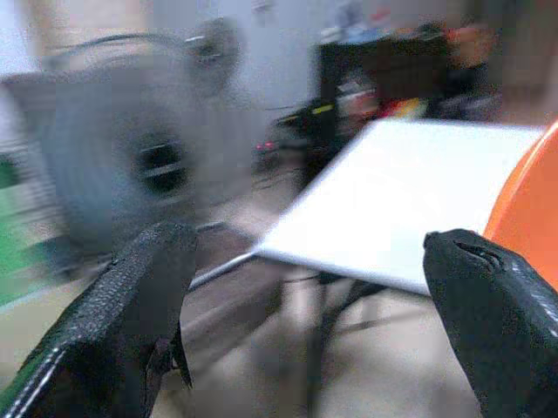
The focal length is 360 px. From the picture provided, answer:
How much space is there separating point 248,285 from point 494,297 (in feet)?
2.62

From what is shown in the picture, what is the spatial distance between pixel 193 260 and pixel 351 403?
0.89 m

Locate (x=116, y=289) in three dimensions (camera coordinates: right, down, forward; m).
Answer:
(-0.030, 0.014, 0.065)

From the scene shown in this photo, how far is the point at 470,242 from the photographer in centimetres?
8.1

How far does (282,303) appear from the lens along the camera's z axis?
2.933ft

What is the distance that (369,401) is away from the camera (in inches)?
33.47

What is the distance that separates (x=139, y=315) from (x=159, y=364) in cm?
1.1

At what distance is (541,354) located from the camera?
61 millimetres

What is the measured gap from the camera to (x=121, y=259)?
0.07 metres

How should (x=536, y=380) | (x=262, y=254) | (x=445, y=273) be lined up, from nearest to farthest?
(x=536, y=380)
(x=445, y=273)
(x=262, y=254)

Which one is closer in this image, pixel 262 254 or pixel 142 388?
pixel 142 388

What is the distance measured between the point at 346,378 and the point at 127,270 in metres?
0.98

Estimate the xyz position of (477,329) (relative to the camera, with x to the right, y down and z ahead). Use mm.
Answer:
(41, 25, 73)

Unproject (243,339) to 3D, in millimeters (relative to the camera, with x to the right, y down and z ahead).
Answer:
(-85, 305, 843)

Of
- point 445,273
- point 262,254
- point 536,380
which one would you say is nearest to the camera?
point 536,380

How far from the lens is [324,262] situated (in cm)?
39.4

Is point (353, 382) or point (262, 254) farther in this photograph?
point (353, 382)

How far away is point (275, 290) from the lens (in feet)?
2.82

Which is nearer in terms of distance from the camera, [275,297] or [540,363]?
[540,363]

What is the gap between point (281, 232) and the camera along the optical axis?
45.7 centimetres

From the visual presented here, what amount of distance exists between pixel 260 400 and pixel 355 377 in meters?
0.25

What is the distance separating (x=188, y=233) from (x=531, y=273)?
7.5cm

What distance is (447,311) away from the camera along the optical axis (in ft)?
0.28
